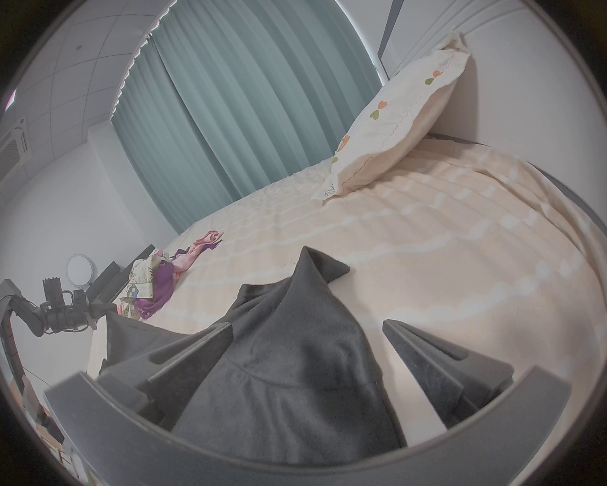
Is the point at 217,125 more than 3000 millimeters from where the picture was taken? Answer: Nope
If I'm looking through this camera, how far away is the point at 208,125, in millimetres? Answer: 1208 millimeters
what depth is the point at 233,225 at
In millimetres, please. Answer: 578 millimeters
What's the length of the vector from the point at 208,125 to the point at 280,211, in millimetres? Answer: 1532 millimeters
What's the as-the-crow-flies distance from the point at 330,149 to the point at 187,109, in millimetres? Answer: 1520 millimeters
